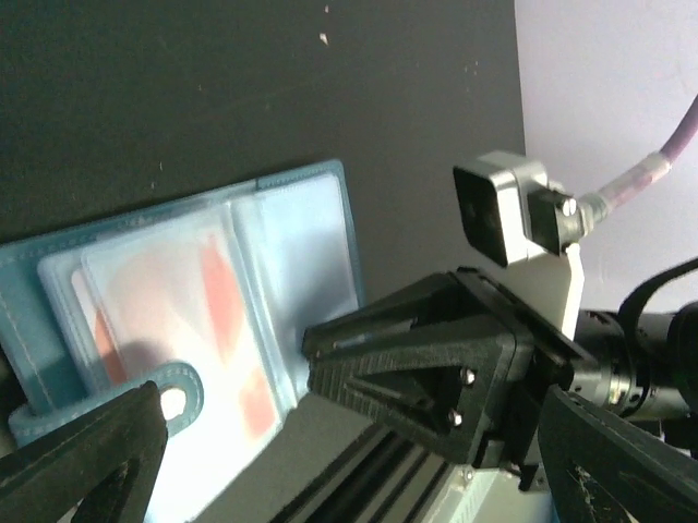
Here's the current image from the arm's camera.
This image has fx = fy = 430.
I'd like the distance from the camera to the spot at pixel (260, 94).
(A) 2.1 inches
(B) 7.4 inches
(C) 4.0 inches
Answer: B
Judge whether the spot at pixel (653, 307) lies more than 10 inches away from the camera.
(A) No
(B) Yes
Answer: B
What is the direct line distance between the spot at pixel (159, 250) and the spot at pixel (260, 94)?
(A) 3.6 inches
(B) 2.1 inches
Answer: A
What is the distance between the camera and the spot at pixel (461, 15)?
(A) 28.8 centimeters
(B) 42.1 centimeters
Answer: B
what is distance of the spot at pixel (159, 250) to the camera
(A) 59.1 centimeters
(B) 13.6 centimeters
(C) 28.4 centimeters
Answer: B
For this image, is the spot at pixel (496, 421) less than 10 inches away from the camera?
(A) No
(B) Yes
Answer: B
